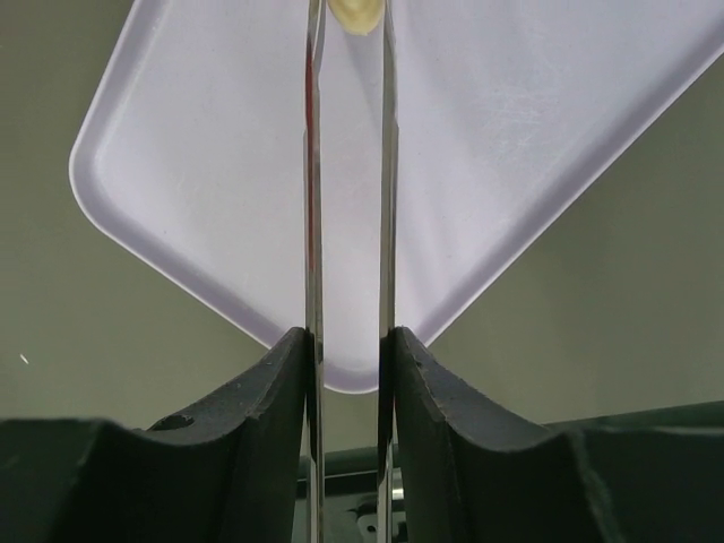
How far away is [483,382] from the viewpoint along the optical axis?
27.5 centimetres

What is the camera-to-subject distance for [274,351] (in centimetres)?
11.7

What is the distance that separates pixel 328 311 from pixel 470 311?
83mm

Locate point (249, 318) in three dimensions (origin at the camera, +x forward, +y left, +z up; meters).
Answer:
(0.273, 0.069, -0.027)

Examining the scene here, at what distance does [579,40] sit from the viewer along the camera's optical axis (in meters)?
0.196

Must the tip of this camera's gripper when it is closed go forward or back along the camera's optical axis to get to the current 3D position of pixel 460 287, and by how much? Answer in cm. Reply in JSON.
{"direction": "forward", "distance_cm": 10.0}

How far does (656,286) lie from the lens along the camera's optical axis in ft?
0.777

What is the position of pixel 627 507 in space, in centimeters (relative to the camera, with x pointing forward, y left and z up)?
(3.0, -1.8, -1.6)

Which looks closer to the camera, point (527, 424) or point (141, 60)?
point (527, 424)

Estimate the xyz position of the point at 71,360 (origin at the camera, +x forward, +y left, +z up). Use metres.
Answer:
(0.313, 0.207, -0.061)

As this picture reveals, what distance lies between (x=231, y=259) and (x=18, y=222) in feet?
0.458

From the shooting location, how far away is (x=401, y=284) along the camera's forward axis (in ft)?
0.835

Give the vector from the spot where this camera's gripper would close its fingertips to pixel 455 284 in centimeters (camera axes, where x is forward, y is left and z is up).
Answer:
(10.1, -5.6, 1.5)

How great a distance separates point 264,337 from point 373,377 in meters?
0.073

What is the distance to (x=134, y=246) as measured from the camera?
0.259 m

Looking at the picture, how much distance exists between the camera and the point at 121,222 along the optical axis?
259 mm

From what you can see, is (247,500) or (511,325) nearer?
(247,500)

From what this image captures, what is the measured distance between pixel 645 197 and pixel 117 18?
28.0 centimetres

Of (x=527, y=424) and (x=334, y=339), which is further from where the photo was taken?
(x=334, y=339)

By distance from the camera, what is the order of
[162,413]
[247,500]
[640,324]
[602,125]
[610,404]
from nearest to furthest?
[247,500]
[602,125]
[640,324]
[610,404]
[162,413]

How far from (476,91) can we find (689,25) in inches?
3.58

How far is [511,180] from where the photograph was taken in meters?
0.224

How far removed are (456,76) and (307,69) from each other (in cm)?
7.2

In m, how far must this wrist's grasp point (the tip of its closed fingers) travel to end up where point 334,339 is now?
0.128

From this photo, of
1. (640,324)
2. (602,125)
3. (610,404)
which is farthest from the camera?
(610,404)

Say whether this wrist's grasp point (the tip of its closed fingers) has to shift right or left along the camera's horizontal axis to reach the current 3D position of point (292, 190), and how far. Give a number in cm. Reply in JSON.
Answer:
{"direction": "left", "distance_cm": 3.4}

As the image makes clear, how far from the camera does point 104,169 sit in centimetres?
24.9
